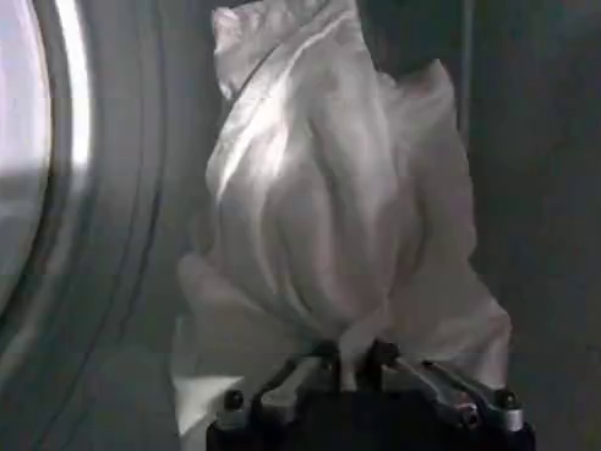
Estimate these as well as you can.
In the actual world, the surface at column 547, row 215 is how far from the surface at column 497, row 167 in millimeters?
35 millimeters

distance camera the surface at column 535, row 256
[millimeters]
194 millimeters

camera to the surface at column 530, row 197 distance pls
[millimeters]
195 millimeters

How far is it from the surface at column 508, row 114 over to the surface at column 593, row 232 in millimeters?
74 millimeters

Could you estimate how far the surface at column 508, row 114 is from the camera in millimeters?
197 millimeters

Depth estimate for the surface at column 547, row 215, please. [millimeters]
195 millimeters

